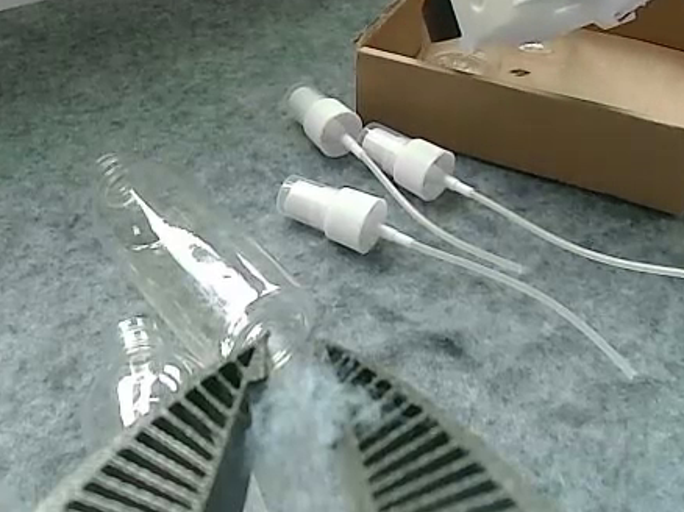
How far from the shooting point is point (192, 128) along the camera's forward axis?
0.342 meters

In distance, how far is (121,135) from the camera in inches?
13.32

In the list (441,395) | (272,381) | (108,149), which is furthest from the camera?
(108,149)

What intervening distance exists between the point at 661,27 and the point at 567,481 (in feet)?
0.935

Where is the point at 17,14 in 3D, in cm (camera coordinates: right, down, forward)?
(-19.8, -14.7, 42.2)

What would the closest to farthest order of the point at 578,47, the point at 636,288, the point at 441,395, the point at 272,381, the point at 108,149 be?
1. the point at 272,381
2. the point at 441,395
3. the point at 636,288
4. the point at 108,149
5. the point at 578,47

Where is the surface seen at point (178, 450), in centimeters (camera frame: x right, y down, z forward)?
(-2.4, 2.8, 10.1)

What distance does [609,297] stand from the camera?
0.270 meters

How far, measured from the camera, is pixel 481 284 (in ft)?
0.893

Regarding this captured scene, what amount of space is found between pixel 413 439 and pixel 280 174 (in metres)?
0.228

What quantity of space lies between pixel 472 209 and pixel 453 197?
0.42 inches

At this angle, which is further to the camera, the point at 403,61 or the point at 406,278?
the point at 403,61

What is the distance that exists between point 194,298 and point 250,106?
130 mm

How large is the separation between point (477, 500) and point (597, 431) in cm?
15.4

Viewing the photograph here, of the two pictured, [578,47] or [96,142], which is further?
[578,47]

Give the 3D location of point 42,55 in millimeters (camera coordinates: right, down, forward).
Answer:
(-168, -112, 388)

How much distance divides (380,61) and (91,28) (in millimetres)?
199

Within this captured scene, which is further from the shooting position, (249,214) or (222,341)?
(249,214)

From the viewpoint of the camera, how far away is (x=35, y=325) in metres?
0.253

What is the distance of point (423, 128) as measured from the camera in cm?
32.5

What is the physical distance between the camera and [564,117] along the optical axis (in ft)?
0.955

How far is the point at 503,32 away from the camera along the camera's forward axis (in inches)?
10.16

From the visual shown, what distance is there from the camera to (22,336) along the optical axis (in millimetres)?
250
